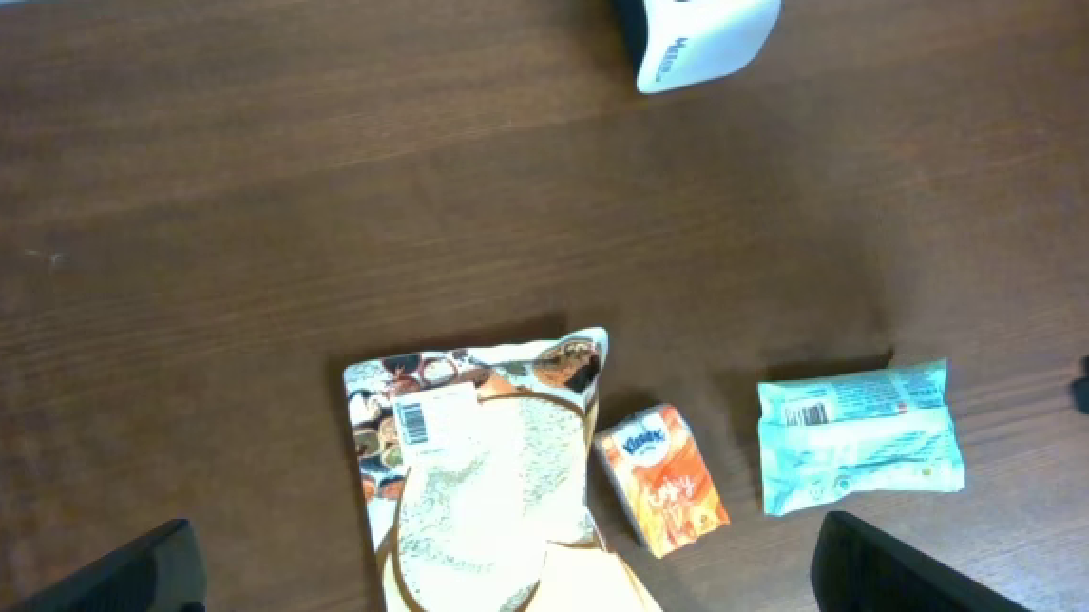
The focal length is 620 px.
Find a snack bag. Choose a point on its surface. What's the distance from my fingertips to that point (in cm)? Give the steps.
Where the fingertips would meet: at (505, 550), depth: about 9.5 cm
Snack bag: at (649, 451), depth: about 34.9 cm
Forward = object depth - fingertip depth = 34.9 - 9.5 = 25.4 cm
Right of the fingertips: about 7.8 cm
Down from the fingertips: about 3.4 cm
Straight-line distance = sqrt(forward^2 + right^2 + down^2) = sqrt(25.4^2 + 7.8^2 + 3.4^2) = 26.8 cm
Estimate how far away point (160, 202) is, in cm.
37.5
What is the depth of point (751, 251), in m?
0.408
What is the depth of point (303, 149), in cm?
38.9
